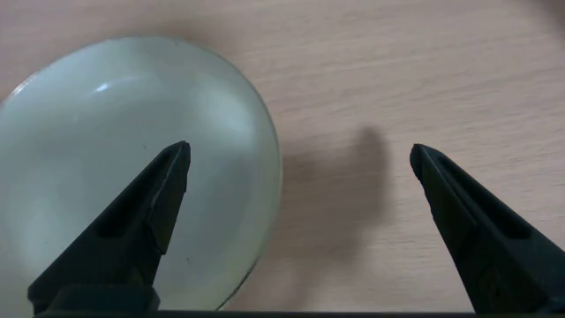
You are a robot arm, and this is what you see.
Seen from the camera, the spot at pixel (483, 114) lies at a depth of 156 millimetres.
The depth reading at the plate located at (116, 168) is 156 millimetres.
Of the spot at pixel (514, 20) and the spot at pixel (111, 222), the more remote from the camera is the spot at pixel (514, 20).
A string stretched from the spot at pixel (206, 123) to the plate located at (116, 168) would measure 54 millimetres.
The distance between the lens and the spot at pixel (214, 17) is 194 millimetres.
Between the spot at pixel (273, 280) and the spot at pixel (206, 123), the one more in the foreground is the spot at pixel (273, 280).
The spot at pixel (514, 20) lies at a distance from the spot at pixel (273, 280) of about 208 millimetres.
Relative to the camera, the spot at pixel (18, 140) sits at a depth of 163 millimetres.
